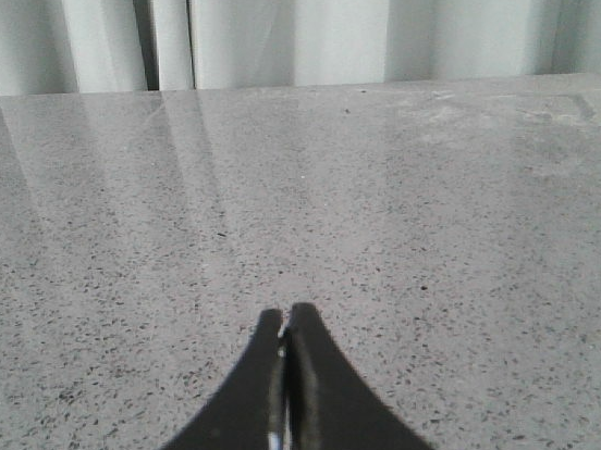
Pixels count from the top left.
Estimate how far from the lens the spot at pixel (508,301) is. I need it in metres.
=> Roughly 0.262 metres.
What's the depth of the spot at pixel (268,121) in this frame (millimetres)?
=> Roughly 530 millimetres.
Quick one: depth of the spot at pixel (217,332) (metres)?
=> Roughly 0.250 metres.
